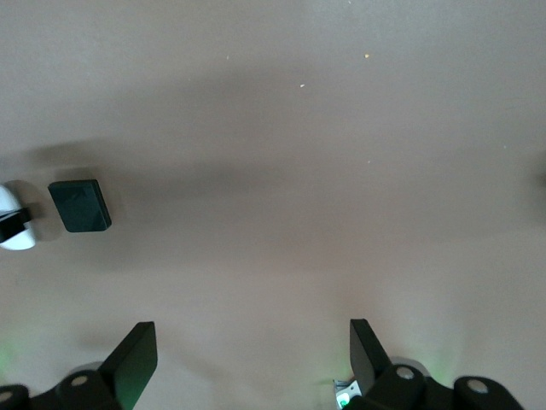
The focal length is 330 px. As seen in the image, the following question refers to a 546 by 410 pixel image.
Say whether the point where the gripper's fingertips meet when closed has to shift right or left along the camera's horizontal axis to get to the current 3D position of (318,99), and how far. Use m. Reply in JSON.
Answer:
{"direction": "right", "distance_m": 0.066}

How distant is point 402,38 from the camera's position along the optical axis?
1.252ft

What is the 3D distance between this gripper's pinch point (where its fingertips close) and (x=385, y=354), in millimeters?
69

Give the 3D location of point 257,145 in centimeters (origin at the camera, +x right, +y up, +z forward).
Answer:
(-2.4, 8.3, 45.4)

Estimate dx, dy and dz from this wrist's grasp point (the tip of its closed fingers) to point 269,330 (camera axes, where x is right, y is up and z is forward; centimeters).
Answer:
(0.0, -17.3, 45.2)

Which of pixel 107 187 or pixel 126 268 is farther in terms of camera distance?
pixel 126 268

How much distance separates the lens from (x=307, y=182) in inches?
18.62

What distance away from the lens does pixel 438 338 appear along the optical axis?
0.593 m

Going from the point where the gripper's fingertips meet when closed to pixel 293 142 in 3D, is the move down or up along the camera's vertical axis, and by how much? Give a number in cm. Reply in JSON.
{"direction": "up", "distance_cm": 14.7}

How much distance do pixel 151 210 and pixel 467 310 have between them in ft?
1.807

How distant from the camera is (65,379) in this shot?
10.4cm

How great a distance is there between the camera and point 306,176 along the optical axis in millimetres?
469

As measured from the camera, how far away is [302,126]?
0.437 m

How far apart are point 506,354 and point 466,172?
38.7 cm

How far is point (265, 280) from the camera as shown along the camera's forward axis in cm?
56.1

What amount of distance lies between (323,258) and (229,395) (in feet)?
1.385

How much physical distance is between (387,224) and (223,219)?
250mm

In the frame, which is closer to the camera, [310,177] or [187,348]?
[310,177]

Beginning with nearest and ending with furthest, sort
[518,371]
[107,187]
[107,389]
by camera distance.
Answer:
[107,389] < [107,187] < [518,371]

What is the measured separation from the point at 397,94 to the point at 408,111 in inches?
1.03

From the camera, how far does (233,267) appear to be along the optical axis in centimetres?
55.4

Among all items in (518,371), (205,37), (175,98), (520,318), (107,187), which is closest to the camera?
(205,37)

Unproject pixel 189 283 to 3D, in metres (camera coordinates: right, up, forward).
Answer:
(-0.149, -0.134, 0.577)

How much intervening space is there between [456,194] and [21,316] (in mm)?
817

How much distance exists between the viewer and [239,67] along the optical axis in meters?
0.410

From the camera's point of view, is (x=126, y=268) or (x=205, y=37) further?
(x=126, y=268)

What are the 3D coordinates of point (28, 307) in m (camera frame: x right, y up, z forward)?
(-0.479, -0.196, 0.635)
